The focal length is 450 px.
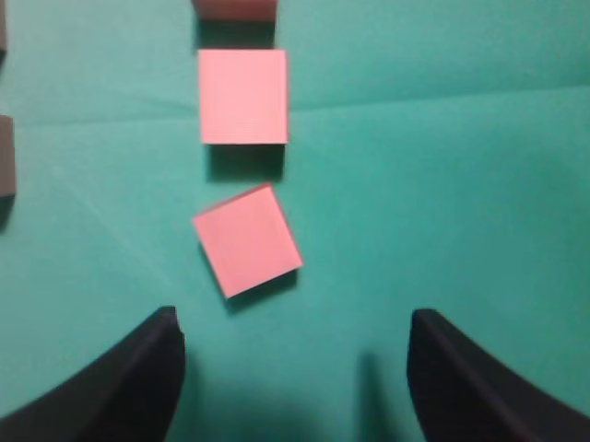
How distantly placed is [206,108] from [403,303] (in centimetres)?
11.1

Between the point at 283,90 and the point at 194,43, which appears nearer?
the point at 283,90

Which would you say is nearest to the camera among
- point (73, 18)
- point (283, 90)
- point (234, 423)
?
point (283, 90)

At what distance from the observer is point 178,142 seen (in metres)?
0.175

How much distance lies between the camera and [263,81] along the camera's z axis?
0.476ft

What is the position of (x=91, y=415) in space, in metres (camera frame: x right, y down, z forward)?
(-0.032, 0.033, 0.071)

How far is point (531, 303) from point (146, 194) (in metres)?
0.165

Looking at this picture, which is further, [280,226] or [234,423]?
[234,423]

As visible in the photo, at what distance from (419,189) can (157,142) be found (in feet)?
0.346

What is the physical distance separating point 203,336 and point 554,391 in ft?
0.495

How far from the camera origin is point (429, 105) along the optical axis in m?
0.182

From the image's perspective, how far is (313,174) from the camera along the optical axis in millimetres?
180

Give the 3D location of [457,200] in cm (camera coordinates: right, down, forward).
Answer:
(6.5, -0.2, 18.5)

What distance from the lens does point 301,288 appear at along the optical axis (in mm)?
185

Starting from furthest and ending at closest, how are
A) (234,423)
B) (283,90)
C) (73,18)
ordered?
(234,423), (73,18), (283,90)

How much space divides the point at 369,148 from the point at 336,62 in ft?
0.118

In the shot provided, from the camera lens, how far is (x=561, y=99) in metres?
0.187

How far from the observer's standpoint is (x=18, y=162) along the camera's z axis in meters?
0.173

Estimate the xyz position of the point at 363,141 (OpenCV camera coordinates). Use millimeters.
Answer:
(27, -25, 180)

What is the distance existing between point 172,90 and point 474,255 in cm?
13.8

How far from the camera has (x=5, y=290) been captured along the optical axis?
179 mm

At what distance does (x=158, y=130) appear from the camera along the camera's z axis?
0.175 m

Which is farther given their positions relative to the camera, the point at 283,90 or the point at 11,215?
the point at 11,215
